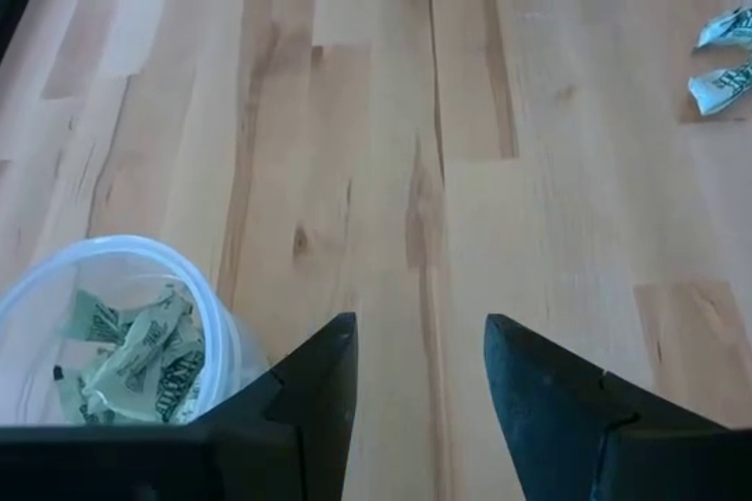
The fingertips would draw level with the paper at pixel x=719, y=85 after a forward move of 0.16 m.
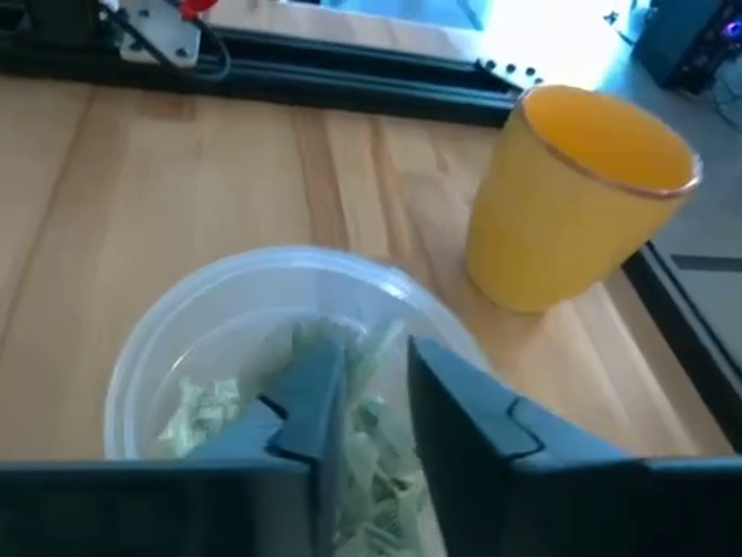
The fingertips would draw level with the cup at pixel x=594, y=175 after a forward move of 0.11 m.
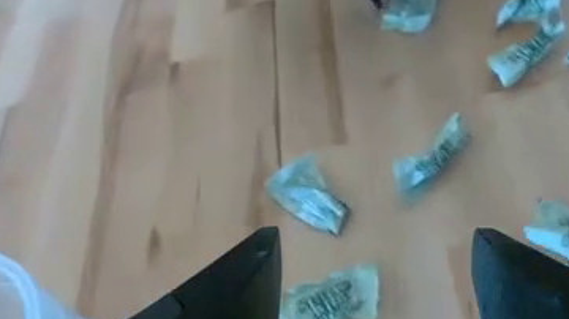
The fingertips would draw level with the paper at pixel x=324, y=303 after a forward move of 0.12 m.
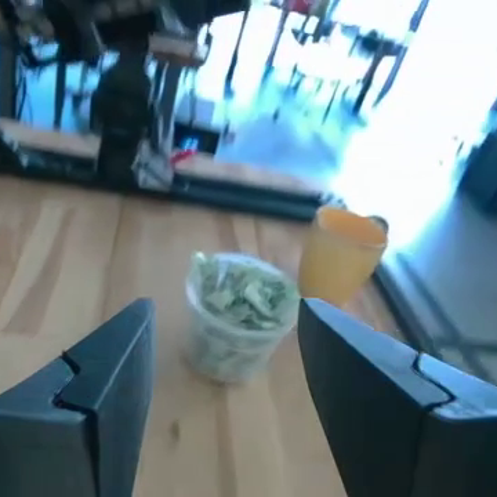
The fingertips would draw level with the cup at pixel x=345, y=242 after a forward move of 0.35 m.
